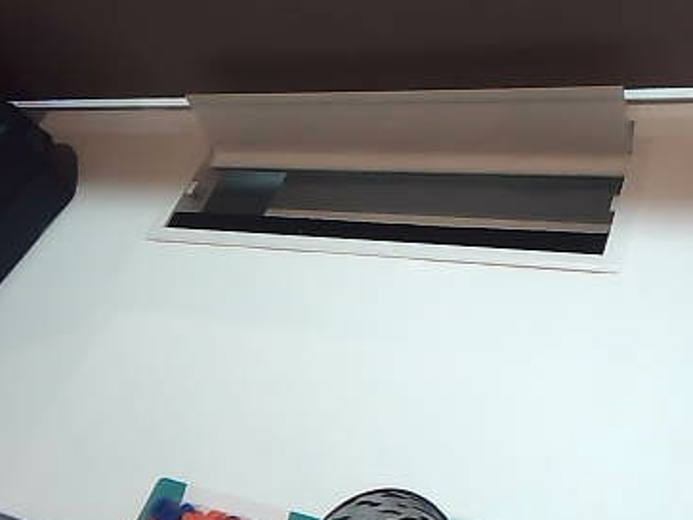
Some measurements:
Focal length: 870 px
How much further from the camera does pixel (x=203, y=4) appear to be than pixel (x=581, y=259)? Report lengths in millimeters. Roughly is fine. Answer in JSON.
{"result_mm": 143}

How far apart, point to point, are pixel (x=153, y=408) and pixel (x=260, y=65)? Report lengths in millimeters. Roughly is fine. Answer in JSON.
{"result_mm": 294}

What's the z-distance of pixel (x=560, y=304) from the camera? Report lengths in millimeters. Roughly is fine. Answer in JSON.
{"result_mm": 541}

